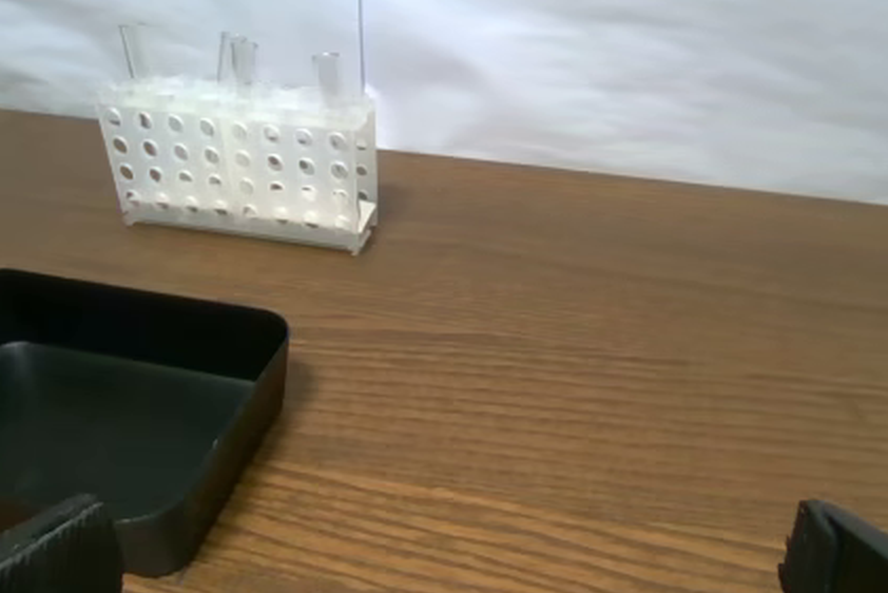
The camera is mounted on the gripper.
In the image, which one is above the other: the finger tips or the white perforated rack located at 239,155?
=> the white perforated rack located at 239,155
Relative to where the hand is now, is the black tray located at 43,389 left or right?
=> left
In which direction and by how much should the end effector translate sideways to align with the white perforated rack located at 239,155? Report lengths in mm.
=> 159 to the left
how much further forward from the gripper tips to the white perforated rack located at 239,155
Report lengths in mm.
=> 349
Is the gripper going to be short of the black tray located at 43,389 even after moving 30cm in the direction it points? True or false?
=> false
